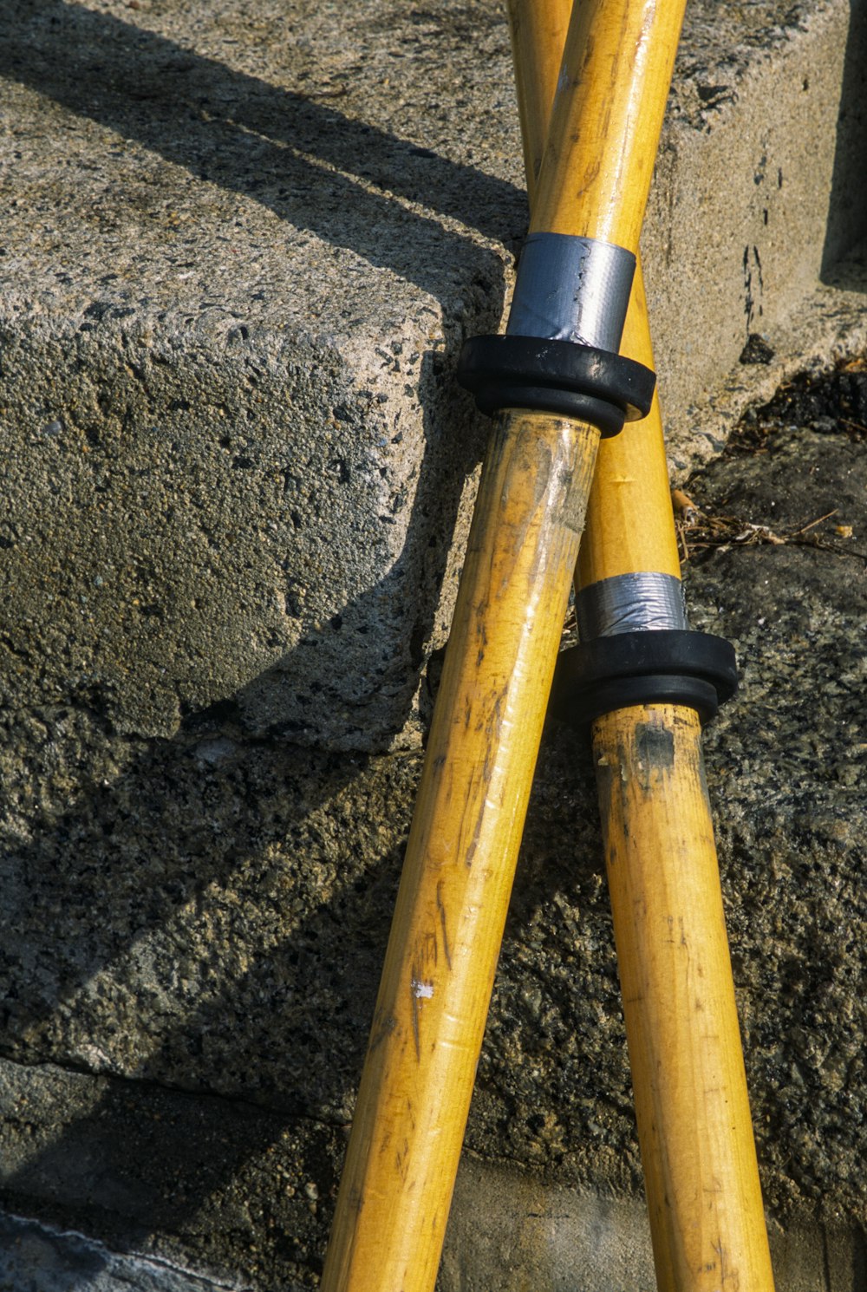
**Question:** What's the range from the camera to the gray duct tape wrap at (571,290)?
[1] 142cm
[2] 69cm
[3] 33cm
**Answer:** [2]

**Question:** Tell me: the black rubber grommet at (556,380) or pixel (522,958), which is nearer the camera?
[1] pixel (522,958)
[2] the black rubber grommet at (556,380)
**Answer:** [2]

**Question:** From this vantage point, how far off is pixel (116,650)?
[1] 78cm
[2] 53cm
**Answer:** [1]

**Question:** Camera-to-pixel (739,586) range?
[1] 175cm
[2] 84cm
**Answer:** [2]

**Question:** what is distance of pixel (183,781) to the camera
[1] 81cm
[2] 231cm
[3] 137cm
**Answer:** [1]

